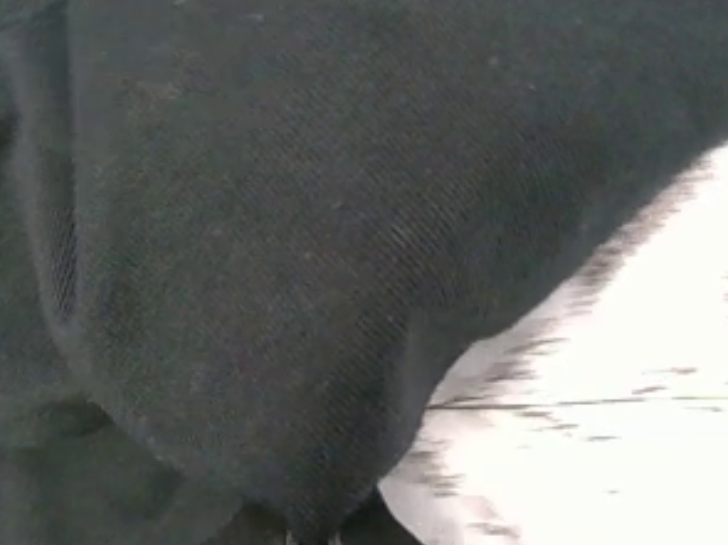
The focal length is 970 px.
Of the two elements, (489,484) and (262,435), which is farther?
(489,484)

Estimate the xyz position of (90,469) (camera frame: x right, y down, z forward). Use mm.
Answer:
(-49, 35, 170)

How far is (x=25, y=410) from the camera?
0.162m

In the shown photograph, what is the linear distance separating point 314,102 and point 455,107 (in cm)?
1.7

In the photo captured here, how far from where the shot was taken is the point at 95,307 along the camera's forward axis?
0.125m

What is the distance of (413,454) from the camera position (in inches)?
6.67

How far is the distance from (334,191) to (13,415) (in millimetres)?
80

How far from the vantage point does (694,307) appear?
0.507ft

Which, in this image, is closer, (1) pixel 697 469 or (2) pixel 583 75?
(2) pixel 583 75

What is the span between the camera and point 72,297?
13.1 cm

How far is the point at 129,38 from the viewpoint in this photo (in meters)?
0.132

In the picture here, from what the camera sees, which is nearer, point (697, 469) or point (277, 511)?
point (277, 511)

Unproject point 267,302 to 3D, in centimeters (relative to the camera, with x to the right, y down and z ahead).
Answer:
(-1.2, 0.4, 11.8)

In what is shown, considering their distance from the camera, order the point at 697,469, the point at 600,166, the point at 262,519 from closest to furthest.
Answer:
the point at 262,519 < the point at 600,166 < the point at 697,469

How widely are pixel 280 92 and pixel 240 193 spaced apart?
1.4 centimetres

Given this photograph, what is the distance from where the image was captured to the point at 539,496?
162mm

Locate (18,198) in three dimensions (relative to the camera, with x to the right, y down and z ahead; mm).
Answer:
(-57, -12, 159)

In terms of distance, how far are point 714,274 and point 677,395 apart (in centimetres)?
2.0

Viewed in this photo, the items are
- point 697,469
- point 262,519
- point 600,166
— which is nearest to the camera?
point 262,519

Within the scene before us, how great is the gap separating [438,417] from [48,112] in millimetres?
81

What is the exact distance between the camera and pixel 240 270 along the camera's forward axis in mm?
120

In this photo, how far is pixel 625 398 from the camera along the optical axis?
0.158 metres
